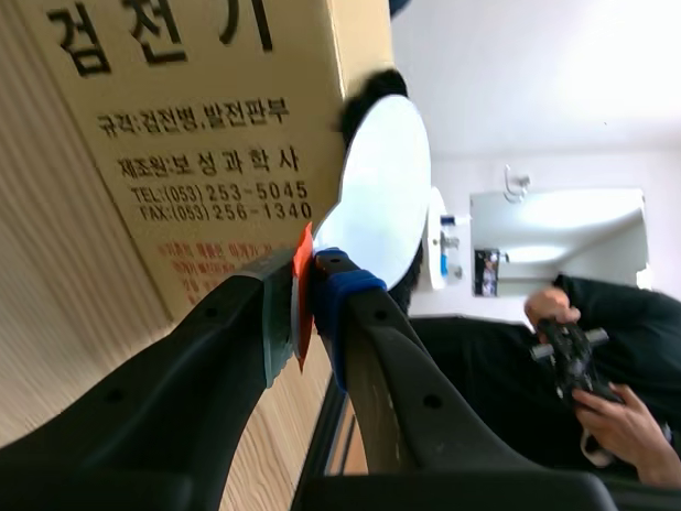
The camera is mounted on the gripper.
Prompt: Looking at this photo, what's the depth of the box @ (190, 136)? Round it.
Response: roughly 15 cm

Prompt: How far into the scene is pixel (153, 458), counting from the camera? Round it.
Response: roughly 6 cm

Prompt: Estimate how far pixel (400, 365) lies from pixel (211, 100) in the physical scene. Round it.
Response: roughly 11 cm

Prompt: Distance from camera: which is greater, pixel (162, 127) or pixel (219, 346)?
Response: pixel (162, 127)

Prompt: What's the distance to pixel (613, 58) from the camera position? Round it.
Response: roughly 149 cm

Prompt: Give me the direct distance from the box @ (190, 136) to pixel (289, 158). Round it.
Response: roughly 4 cm

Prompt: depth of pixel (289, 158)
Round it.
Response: roughly 14 cm

